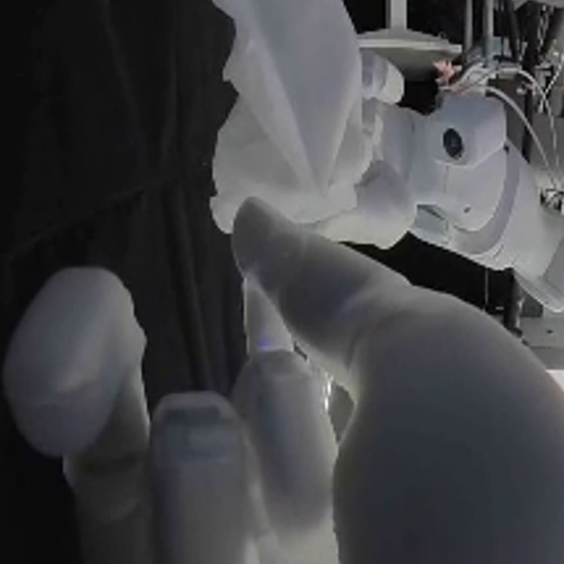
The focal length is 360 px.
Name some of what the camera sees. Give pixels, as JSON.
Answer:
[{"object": "hanging mask", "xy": [284, 48]}]

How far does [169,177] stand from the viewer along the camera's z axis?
0.884m

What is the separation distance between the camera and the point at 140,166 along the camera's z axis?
2.538 feet

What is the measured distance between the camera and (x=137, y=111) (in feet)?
2.453

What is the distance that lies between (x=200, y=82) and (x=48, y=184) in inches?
23.34

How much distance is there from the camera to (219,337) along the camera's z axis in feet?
3.879

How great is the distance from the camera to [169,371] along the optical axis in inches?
35.19

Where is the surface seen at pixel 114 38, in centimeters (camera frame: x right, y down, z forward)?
(-35.2, -40.3, 64.7)

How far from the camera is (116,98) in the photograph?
0.679m

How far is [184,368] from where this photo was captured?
970mm

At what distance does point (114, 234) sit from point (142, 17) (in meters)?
0.402

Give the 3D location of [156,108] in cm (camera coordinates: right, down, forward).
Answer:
(-30.7, -33.6, 81.3)

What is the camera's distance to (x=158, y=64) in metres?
0.805
